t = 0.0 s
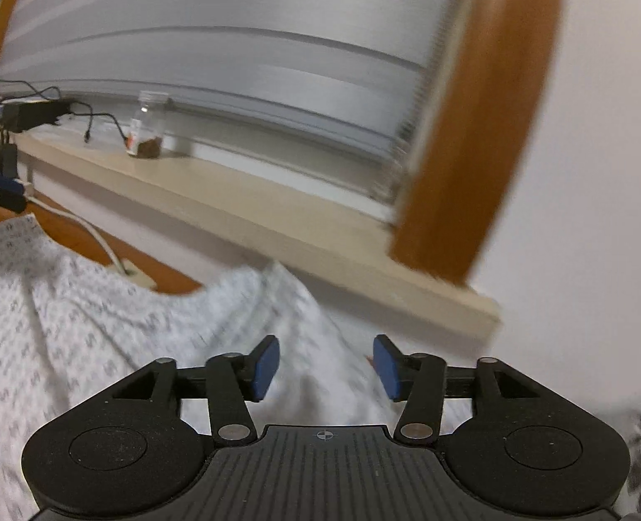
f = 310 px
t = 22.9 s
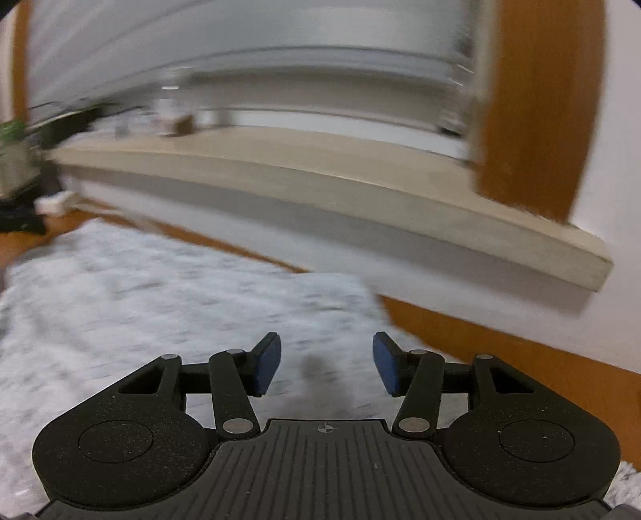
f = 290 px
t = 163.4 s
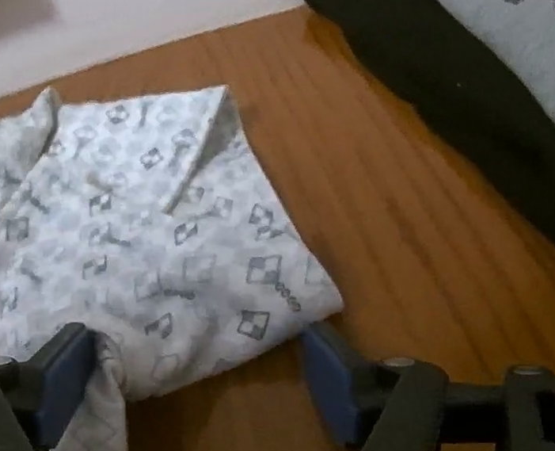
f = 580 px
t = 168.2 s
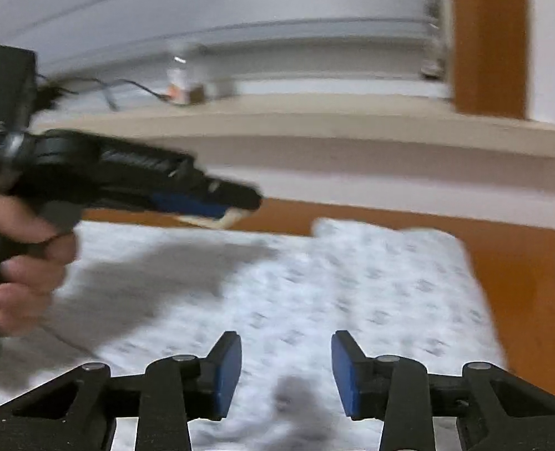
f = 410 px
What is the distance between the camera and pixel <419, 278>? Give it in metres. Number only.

0.256

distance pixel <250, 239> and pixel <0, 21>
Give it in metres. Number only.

0.739

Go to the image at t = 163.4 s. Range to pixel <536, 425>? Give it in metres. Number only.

0.076

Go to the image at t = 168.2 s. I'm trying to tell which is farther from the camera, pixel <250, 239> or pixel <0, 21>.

pixel <0, 21>

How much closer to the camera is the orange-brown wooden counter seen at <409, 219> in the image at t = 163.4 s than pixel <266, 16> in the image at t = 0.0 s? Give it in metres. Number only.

0.061

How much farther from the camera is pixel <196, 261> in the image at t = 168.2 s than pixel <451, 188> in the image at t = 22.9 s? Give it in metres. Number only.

0.136

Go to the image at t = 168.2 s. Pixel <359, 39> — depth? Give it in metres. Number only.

0.447

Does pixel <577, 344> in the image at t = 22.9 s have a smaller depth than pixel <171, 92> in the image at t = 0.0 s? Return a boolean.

true

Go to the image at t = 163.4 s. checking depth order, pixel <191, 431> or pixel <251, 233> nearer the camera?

pixel <191, 431>

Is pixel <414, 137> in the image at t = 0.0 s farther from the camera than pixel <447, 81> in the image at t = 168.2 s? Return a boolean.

false

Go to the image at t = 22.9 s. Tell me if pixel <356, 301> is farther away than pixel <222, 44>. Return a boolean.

false

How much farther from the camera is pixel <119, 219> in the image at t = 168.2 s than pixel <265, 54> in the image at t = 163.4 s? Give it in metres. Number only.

0.121

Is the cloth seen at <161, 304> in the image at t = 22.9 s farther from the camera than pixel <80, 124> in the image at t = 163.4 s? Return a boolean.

false

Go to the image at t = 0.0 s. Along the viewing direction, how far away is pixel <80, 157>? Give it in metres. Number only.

0.278

